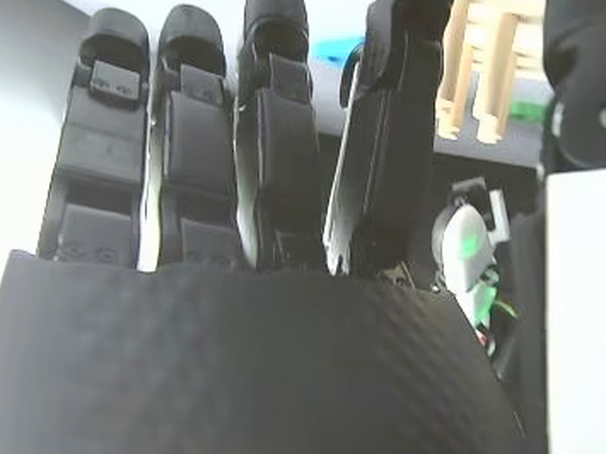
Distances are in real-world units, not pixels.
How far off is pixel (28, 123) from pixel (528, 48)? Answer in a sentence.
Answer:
The estimated distance from pixel (28, 123) to pixel (528, 48) is 28 centimetres.
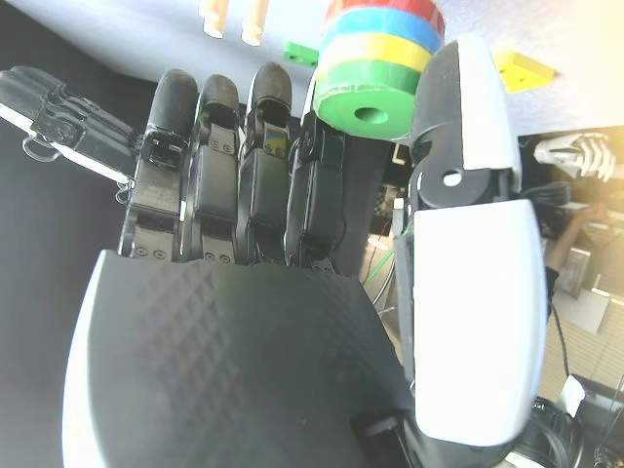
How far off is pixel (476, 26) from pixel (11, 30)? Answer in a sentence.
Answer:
The estimated distance from pixel (476, 26) to pixel (11, 30) is 46 centimetres.
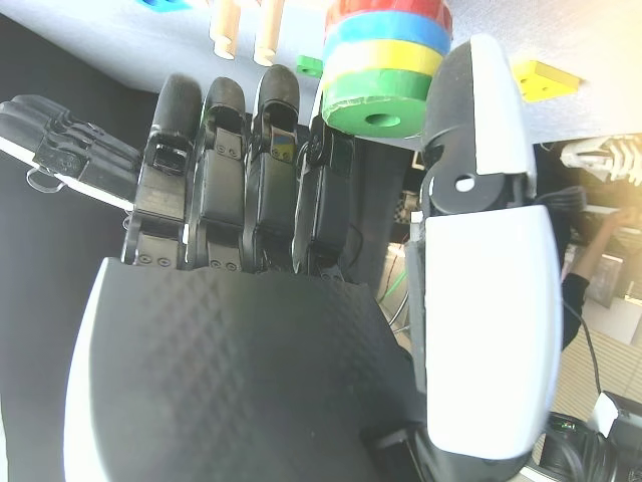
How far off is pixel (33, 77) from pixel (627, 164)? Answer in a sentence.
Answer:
The estimated distance from pixel (33, 77) to pixel (627, 164) is 117 centimetres.
